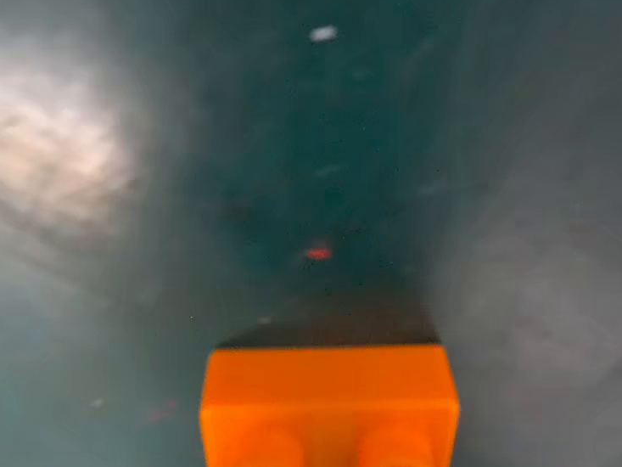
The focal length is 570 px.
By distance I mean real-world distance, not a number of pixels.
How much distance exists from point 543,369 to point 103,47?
74mm

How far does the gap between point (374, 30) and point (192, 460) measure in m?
0.069

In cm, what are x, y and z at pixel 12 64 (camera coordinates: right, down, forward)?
(-3.2, -1.7, 6.0)

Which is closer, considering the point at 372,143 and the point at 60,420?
the point at 372,143

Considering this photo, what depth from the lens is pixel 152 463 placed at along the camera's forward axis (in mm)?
93

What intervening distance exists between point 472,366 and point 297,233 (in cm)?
3.5

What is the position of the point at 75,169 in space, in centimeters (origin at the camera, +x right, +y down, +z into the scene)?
(-2.8, -0.7, 6.6)

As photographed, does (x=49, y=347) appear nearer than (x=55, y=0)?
No

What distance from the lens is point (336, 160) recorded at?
0.067 meters

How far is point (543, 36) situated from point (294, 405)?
0.050 meters

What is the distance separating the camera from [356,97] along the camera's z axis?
0.063 metres

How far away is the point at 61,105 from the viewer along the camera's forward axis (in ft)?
0.204

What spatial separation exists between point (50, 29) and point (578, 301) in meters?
0.075

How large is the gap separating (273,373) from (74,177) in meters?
0.034

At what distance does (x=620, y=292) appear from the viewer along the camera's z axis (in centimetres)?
8.1

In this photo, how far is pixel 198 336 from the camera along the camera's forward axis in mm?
80

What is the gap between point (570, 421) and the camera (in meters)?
0.094

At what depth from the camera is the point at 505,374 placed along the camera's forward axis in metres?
0.088

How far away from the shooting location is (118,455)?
0.301 feet

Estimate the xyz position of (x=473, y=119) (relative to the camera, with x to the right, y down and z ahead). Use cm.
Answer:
(1.9, -1.2, 6.6)

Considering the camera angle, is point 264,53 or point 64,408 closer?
point 264,53
